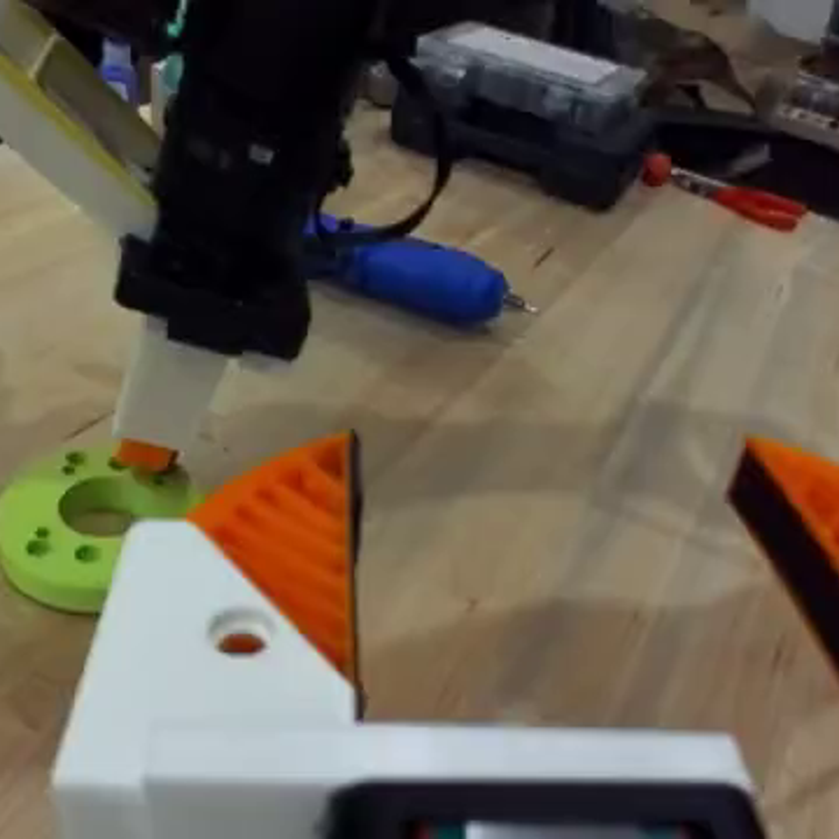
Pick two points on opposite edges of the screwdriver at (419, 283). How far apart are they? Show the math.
Actual size: about 4.7 cm
Edge pixels: (411, 311), (433, 243)
Apparent size = sqrt((433 - 411)^2 + (311 - 243)^2) = 71 px
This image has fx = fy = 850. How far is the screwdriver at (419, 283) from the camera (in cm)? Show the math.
Distance = focal length * actual size / apparent size = 850 * 4.7 / 71 = 56.3 cm
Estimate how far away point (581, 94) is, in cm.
75.6
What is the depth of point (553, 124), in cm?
78.6
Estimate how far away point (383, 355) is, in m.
0.533
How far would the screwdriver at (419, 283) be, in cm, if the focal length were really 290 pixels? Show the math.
Distance = focal length * actual size / apparent size = 290 * 4.7 / 71 = 19.2 cm
